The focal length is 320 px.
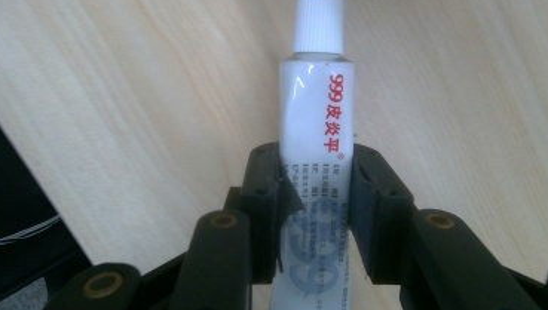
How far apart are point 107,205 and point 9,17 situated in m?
0.08

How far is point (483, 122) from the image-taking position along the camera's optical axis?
0.14m

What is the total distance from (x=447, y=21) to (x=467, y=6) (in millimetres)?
10

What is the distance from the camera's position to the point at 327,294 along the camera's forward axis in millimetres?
95

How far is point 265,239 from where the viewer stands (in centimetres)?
7.8

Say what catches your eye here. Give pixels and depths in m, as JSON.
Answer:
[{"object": "white tube", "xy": [317, 117], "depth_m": 0.090}]

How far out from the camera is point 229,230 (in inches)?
2.70

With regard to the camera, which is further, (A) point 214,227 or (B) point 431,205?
(B) point 431,205

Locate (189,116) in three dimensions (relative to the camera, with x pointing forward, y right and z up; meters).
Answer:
(0.133, -0.035, 0.016)

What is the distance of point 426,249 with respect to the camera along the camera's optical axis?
62mm

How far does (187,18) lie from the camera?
0.13 m

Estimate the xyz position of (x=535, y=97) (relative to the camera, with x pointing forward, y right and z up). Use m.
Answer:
(0.139, 0.116, 0.026)

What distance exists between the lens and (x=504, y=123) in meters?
0.14

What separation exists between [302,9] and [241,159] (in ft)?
0.22

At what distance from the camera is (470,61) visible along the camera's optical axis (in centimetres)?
13.5

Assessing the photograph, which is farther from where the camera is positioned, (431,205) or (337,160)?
(431,205)

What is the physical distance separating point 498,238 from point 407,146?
0.06 meters
